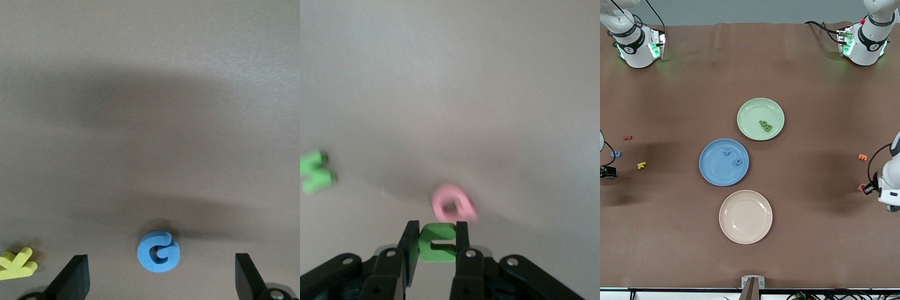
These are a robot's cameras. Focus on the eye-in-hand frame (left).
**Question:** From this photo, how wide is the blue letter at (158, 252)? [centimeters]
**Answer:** 3.2 centimetres.

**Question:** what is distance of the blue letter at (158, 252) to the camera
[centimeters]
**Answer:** 19.6 centimetres.

